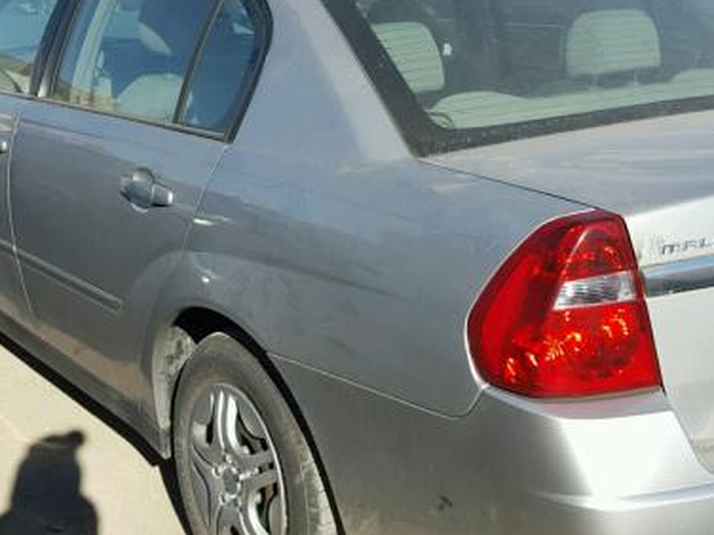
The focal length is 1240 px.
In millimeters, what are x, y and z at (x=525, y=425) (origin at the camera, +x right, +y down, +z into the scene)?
(296, 279, 2172)

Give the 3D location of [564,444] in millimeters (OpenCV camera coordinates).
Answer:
(361, 309, 2137)

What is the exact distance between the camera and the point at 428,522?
2.44m

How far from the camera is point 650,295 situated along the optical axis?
219 cm

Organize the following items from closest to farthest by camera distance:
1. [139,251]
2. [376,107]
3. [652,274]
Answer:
[652,274] → [376,107] → [139,251]

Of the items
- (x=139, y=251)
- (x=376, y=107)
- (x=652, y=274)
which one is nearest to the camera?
(x=652, y=274)

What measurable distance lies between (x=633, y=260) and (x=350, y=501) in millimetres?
857

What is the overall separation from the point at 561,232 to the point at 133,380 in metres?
1.62

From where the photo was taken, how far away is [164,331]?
321 cm

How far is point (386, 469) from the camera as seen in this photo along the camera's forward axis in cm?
250

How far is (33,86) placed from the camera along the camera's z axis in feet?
13.0

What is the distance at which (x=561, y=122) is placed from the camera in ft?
9.20

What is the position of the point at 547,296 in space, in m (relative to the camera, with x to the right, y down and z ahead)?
(0.34, 0.05, 2.20)

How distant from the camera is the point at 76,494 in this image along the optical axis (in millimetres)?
3814

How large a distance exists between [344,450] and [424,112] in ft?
2.46

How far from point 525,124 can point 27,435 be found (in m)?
2.25

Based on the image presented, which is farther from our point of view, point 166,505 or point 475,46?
point 166,505

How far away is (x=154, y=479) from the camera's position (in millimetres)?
3919

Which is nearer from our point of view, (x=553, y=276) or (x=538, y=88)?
(x=553, y=276)

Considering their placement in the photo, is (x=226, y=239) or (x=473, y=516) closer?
(x=473, y=516)

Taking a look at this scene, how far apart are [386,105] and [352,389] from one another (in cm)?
63

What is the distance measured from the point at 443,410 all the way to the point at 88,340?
1.63 meters

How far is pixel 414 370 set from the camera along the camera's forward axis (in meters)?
2.36
